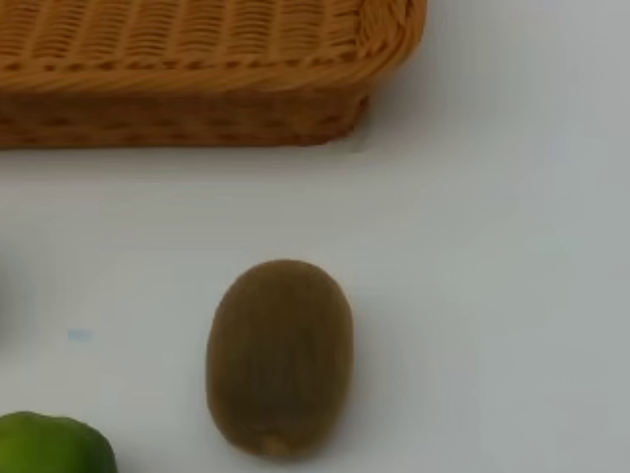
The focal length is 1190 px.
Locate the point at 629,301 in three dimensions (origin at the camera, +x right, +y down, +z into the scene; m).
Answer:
(0.127, 0.026, 0.481)

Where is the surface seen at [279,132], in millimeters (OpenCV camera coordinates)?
(-16, -48, 553)

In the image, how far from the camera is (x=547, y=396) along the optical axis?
0.452 metres

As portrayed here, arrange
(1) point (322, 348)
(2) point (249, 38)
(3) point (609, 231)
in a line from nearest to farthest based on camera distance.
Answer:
(1) point (322, 348), (3) point (609, 231), (2) point (249, 38)

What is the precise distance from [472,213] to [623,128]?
0.291ft

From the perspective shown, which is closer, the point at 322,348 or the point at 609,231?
the point at 322,348

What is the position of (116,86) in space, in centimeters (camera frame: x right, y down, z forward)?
(-8.3, -6.3, 50.3)

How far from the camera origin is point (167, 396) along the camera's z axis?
0.470 meters

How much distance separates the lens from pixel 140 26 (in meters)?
0.618

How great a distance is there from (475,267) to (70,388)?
17.3 cm

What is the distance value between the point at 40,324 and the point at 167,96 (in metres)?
0.111

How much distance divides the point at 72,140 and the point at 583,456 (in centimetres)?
28.0

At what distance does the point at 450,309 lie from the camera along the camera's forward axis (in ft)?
1.598

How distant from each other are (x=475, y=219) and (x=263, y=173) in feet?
0.336

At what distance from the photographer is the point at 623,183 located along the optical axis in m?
0.527

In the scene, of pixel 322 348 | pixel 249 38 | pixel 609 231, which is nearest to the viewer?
pixel 322 348

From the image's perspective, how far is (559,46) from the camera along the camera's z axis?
1.962 feet

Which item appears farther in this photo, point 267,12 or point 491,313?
point 267,12

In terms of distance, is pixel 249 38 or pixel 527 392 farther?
pixel 249 38

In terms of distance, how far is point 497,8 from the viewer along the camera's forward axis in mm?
625

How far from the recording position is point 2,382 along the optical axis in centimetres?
48.4

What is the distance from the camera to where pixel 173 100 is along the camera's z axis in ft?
1.739
